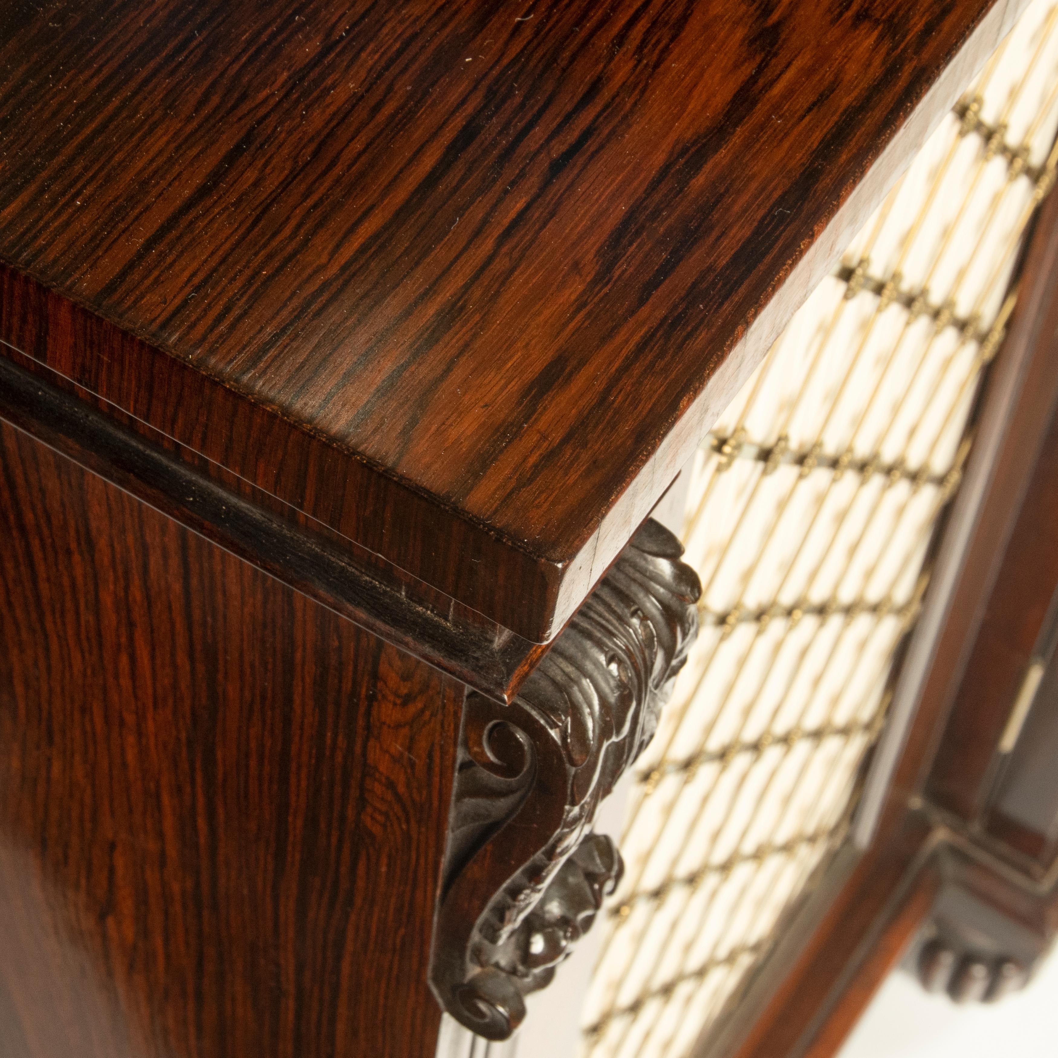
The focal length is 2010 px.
* **estimated depth of the carved scroll terminal:** 489 mm
* **farther one between pixel (329, 105) and pixel (14, 821):** pixel (14, 821)
* **depth reading for pixel (606, 164):** 466 mm
* **pixel (17, 563) depth from viewpoint:** 553 mm
